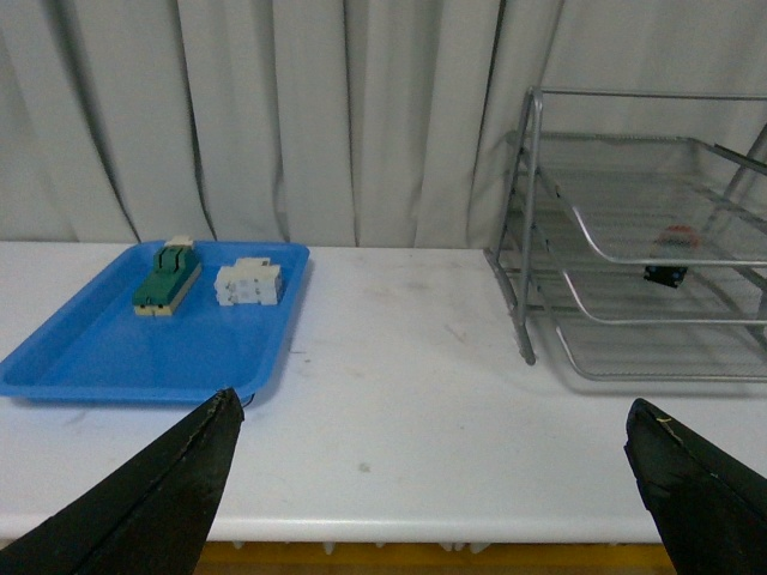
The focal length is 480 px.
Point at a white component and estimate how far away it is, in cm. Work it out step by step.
Position in the image: (252, 280)
Endpoints: (216, 281), (281, 281)
Apparent size = 281 - 216 = 65 px
Physical size ≈ 8.1 cm
Depth = focal length · physical size / apparent size = 480 · 8.1 / 65 = 59.8 cm
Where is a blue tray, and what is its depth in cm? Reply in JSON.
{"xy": [97, 352], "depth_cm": 52.8}
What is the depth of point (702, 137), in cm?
65.2
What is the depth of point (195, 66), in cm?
60.0
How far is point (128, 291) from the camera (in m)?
0.639
